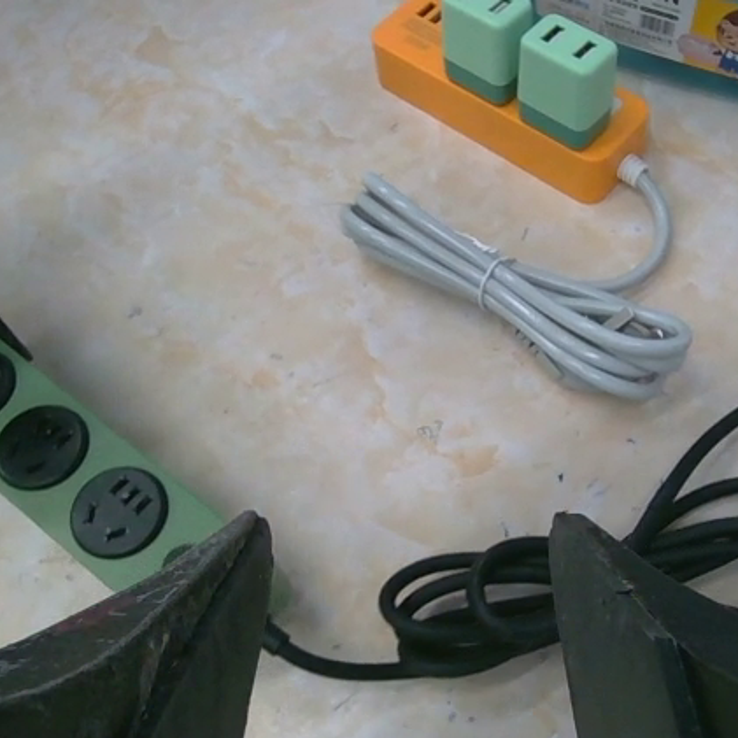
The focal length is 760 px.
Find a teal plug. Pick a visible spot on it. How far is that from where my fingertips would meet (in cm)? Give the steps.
Where the fingertips would meet: pixel (415, 530), depth ≈ 14.9 cm
Teal plug: pixel (567, 56), depth ≈ 33.0 cm
Forward = object depth − fingertip depth = 33.0 − 14.9 = 18.1 cm
Right of the fingertips ≈ 6.2 cm
Down from the fingertips ≈ -18.2 cm
Straight-line distance = √(forward² + right² + down²) = √(18.1² + 6.2² + (-18.2)²) = 26.4 cm
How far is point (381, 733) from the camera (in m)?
0.30
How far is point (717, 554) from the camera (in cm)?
29.3
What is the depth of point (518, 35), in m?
0.35
